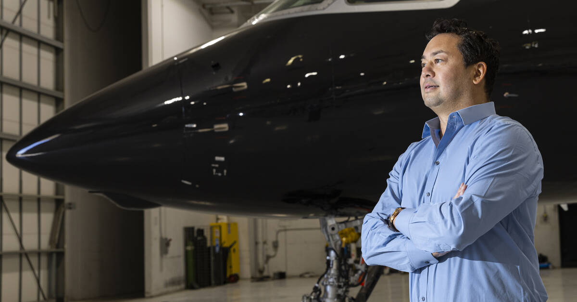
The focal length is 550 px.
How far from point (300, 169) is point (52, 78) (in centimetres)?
984

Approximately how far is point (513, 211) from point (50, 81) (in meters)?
11.8

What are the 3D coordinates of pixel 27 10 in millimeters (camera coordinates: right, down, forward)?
(-5236, -2803, 11016)

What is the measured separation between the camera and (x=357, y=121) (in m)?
3.54

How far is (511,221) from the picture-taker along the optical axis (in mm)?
1594

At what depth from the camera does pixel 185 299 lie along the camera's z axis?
11.5 m

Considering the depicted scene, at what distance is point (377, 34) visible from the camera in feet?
12.3

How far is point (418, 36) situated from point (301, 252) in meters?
14.5

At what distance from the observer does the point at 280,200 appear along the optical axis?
379 cm

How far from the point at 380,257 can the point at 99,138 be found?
2.48 m

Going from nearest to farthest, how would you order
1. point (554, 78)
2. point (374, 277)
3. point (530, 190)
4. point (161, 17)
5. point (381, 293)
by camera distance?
point (530, 190)
point (554, 78)
point (374, 277)
point (381, 293)
point (161, 17)

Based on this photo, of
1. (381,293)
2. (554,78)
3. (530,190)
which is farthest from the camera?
(381,293)

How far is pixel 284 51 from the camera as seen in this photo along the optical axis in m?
3.79

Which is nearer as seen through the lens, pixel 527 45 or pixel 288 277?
pixel 527 45

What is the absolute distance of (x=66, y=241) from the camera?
11695 millimetres

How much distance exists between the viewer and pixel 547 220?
57.3 ft

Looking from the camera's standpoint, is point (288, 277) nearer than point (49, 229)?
No

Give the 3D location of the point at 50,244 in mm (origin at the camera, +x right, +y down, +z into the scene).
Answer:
(-4960, 1952, 11445)

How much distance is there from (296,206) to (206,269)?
11.3 m

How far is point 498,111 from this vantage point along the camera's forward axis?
11.3 ft

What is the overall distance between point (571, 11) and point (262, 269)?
14.7 meters

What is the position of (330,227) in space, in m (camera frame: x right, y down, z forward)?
(0.34, 0.61, 4.43)
